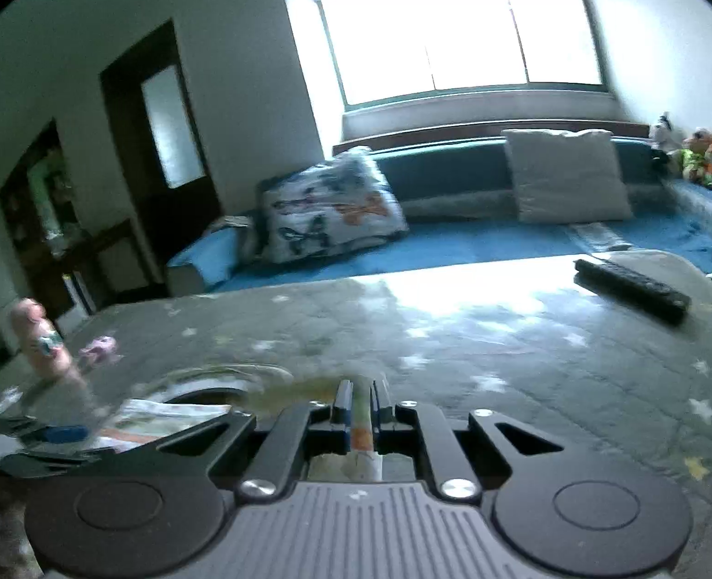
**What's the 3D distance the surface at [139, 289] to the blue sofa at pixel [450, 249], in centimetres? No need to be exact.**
260

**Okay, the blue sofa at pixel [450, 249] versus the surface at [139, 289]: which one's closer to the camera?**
blue sofa at pixel [450, 249]

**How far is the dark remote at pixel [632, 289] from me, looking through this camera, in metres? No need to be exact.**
0.29

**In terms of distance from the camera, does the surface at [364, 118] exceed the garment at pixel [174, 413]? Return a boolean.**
True

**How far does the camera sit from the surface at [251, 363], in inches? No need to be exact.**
14

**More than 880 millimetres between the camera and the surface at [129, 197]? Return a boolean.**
True

